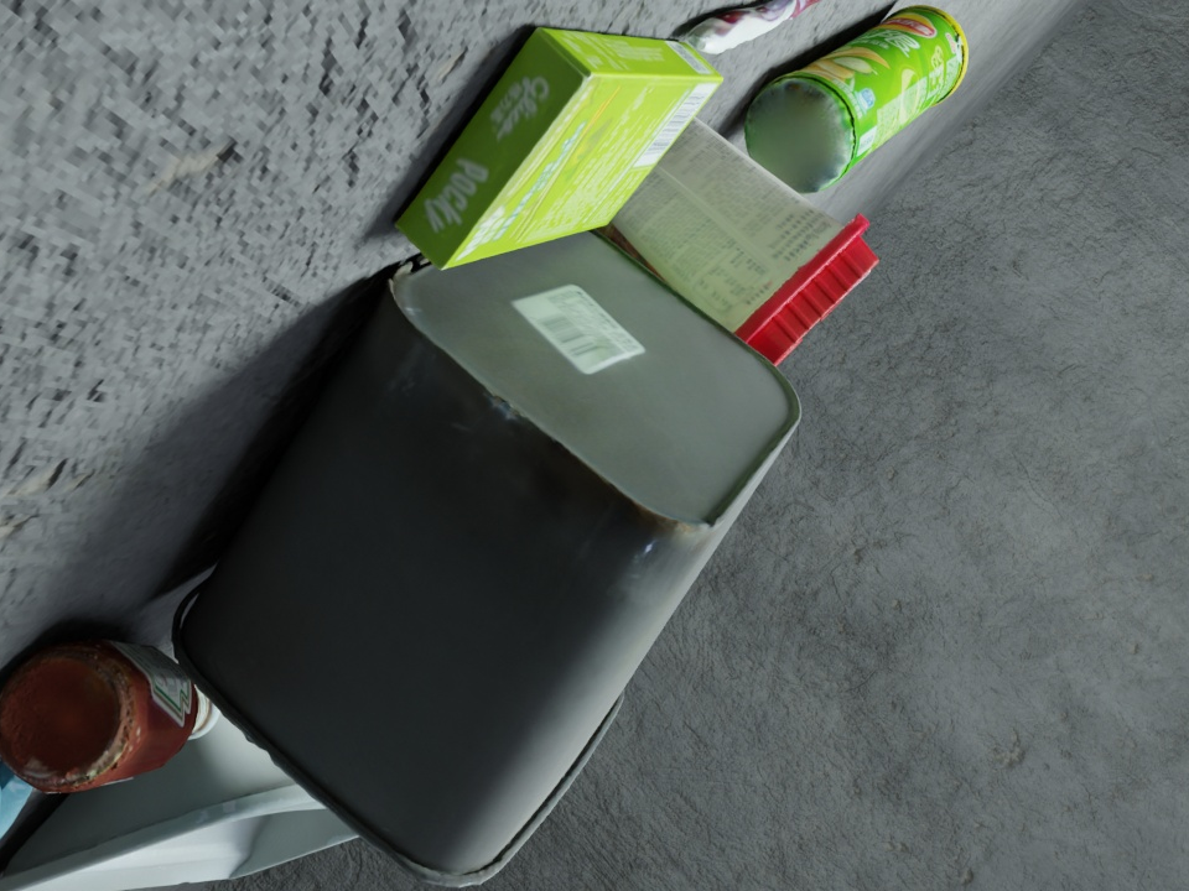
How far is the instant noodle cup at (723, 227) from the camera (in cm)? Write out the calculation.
Opposite edges: (657, 164), (841, 300)
Actual span parallel to the image plane ≈ 11.8 cm
Span in the image = √((841 − 657)² + (300 − 164)²) = 229 px
Focal length ≈ 1140 px
Distance = focal length × actual span / span in the image = 1140 × 11.8 / 229 = 58.7 cm
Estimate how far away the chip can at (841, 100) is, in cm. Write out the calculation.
Opposite edges: (759, 164), (952, 17)
Actual span parallel to the image plane ≈ 15.8 cm
Span in the image = √((952 − 759)² + (164 − 17)²) = 243 px
Distance = focal length × actual span / span in the image = 1140 × 15.8 / 243 = 74.1 cm
